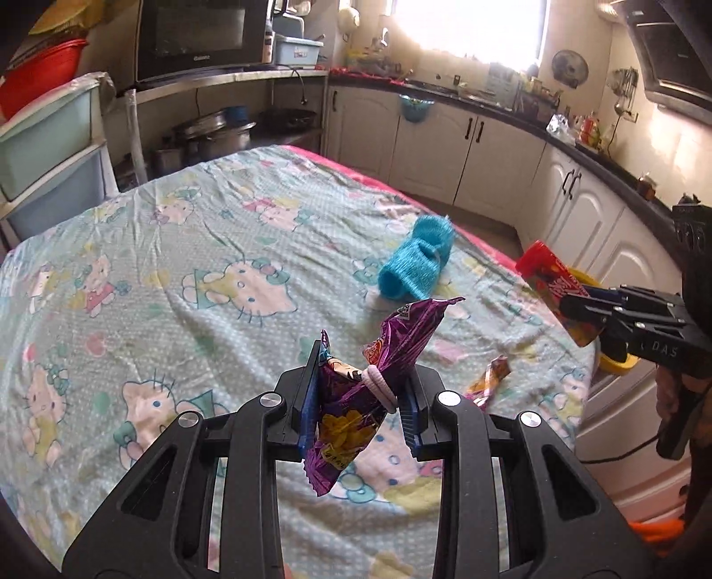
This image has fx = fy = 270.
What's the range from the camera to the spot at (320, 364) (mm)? 97 millimetres
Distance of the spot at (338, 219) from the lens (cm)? 39.1 centimetres
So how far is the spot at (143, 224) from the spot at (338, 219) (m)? 0.321 metres
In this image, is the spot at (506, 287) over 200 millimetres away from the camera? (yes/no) yes
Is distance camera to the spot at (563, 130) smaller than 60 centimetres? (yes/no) no
